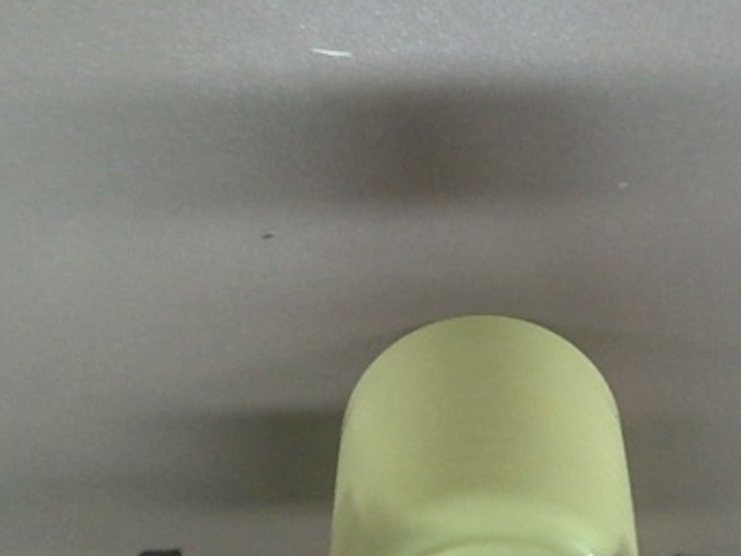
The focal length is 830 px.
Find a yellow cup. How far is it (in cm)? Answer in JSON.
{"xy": [482, 554], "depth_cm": 13.7}
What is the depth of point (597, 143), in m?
0.206
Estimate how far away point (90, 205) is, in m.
0.205
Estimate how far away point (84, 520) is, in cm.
22.4
